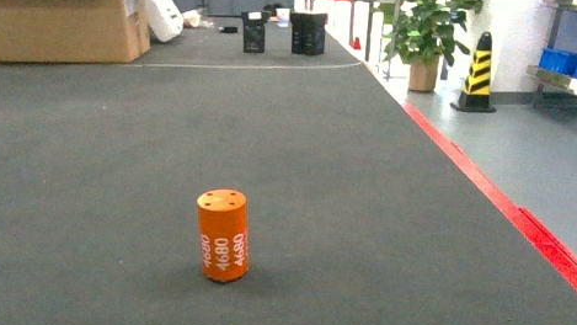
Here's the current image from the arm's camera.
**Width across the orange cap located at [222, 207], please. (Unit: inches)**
about 1.6 in

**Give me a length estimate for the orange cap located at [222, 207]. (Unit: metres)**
about 0.085 m

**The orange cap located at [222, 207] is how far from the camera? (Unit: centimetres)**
about 43.4 cm

